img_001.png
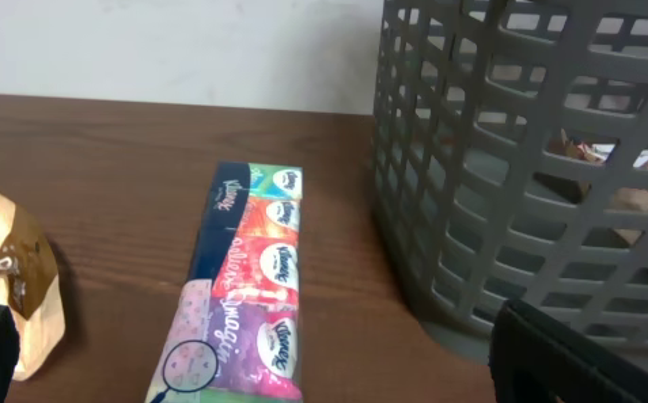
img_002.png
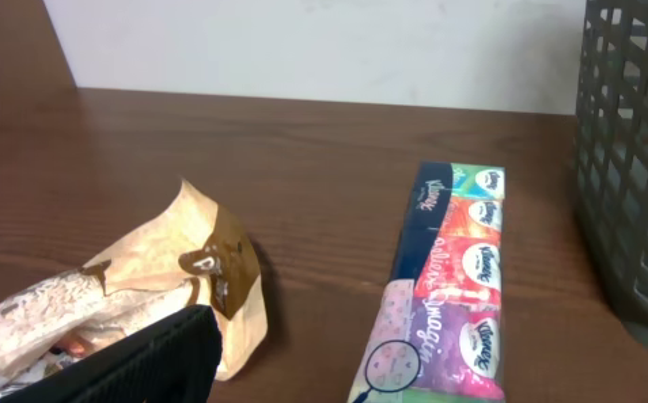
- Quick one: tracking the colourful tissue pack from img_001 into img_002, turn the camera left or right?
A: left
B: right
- B
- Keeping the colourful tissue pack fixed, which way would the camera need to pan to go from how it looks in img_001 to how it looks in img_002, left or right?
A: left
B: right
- A
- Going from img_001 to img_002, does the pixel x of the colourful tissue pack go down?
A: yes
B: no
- B
